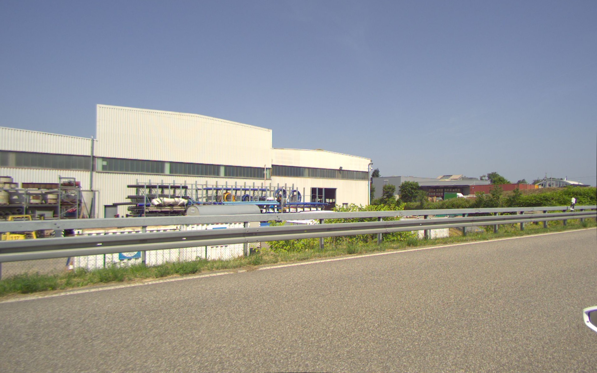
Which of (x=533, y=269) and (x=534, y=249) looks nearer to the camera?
(x=533, y=269)

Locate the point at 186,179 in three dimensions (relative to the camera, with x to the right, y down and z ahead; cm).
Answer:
(-1350, -107, 3610)

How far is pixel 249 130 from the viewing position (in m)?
40.7

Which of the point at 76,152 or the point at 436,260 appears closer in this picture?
the point at 436,260

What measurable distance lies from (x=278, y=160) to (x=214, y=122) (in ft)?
32.9

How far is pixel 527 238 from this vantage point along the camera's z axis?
956cm

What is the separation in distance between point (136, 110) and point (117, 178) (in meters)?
7.37

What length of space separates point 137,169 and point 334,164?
28.2 meters

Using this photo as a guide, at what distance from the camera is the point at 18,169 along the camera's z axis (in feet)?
91.2

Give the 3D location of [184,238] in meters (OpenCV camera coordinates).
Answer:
(-2.17, 0.90, 5.71)

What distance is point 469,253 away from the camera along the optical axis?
7.14 m

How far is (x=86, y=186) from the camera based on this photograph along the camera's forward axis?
100 feet

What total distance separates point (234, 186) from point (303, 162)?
12.2m

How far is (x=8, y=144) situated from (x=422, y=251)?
35753mm

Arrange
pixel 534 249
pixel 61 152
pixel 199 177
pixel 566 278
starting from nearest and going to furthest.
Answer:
1. pixel 566 278
2. pixel 534 249
3. pixel 61 152
4. pixel 199 177

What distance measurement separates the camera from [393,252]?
698cm

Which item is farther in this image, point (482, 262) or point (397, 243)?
point (397, 243)

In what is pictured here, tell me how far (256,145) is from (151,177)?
1357 centimetres

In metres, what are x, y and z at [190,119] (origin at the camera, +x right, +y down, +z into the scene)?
(-13.13, -7.88, 36.38)

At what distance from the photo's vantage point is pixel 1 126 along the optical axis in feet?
89.1

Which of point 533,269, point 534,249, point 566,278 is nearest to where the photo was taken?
point 566,278

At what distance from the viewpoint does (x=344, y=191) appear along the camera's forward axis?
165ft

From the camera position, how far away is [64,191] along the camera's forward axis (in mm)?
24568
